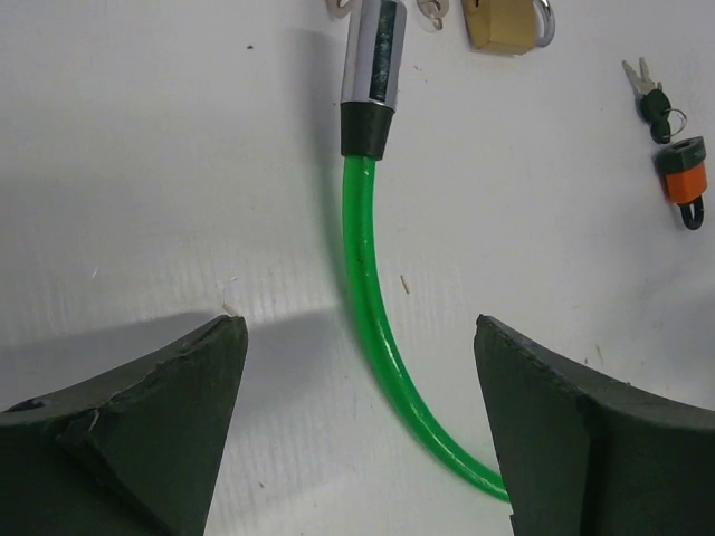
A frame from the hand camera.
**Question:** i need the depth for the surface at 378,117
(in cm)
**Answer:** 16.4 cm

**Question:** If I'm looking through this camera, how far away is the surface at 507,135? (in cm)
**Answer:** 25.4 cm

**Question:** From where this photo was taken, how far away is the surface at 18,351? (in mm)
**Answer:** 130 mm

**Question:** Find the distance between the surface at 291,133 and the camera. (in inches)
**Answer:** 7.2 in

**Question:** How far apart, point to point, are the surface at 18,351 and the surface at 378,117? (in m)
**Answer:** 0.141 m

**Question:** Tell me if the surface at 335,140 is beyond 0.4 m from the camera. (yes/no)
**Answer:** no

